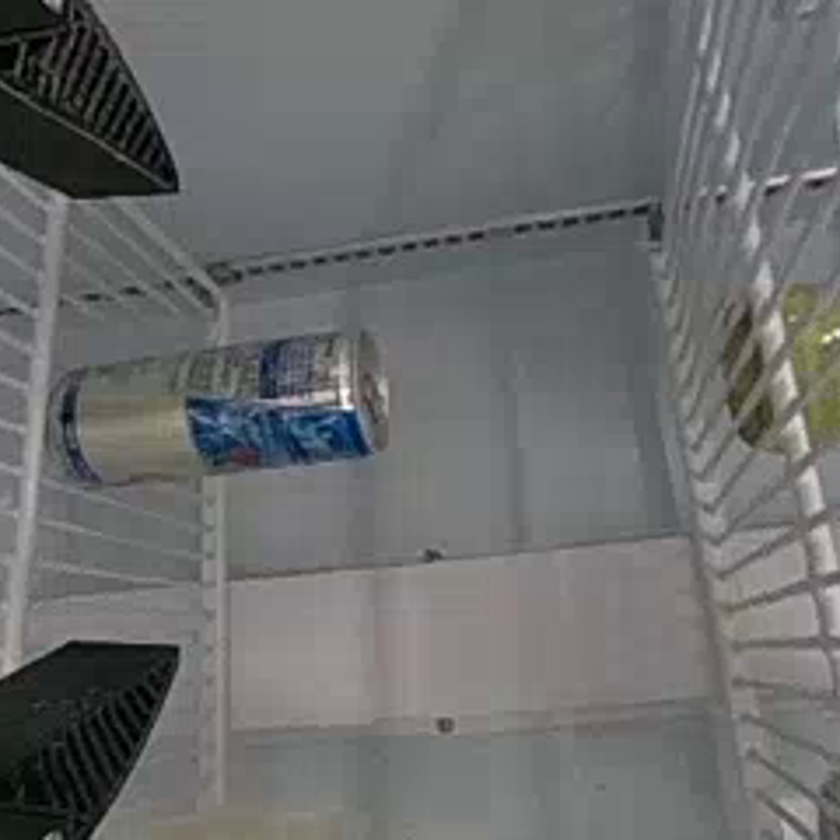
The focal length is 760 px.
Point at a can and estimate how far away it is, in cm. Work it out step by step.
Position in the image: (267, 404)
Edges: (209, 351), (224, 469)
Size in pixels = √((224 - 209)² + (469 - 351)²) = 119 px
Actual size ≈ 4.8 cm
Distance = focal length × actual size / size in pixels = 760 × 4.8 / 119 = 30.7 cm
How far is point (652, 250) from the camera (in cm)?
45.2
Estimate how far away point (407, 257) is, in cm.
47.9
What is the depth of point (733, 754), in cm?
38.5
